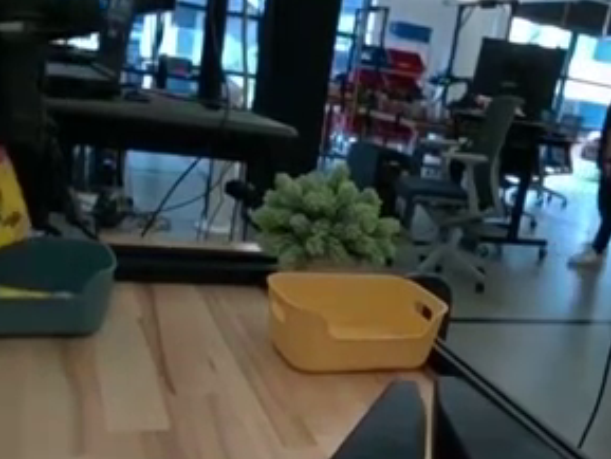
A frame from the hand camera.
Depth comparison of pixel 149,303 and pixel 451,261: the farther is pixel 451,261.
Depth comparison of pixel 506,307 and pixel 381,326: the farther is pixel 506,307.
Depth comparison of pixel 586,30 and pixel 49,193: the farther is pixel 586,30.
